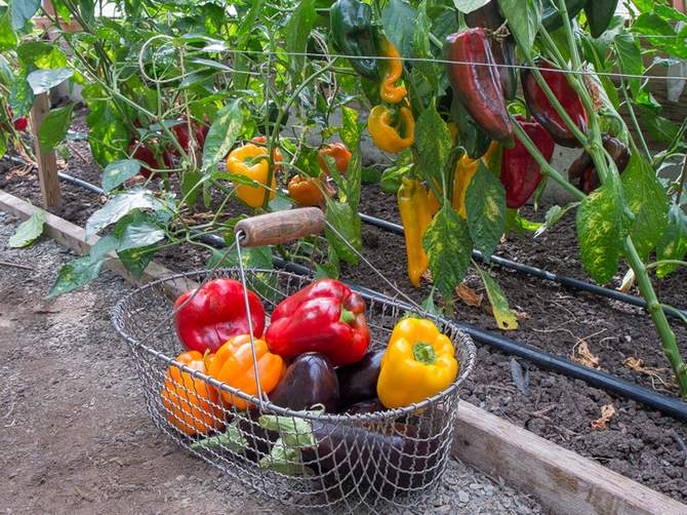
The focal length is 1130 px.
The photo places the ripening pepper at 479,82 at a depth of 1.26 meters.
Relative to the wire mesh basket at 319,437, the wooden stake at 45,157 is further back by 1.05 meters.
Depth-wise, of the yellow pepper in basket at 415,363 and the hanging yellow pepper at 414,226, the nearer is the yellow pepper in basket.
The depth of point 596,261 is 1.27 meters.
The vector from the yellow pepper in basket at 415,363 to the red bell pepper at 321,323 has a length of 0.13 meters.
The camera sees the red bell pepper at 321,323 at a depth of 1.31 meters.
From where the picture was taken, point 62,410 is about 1.47 meters away.
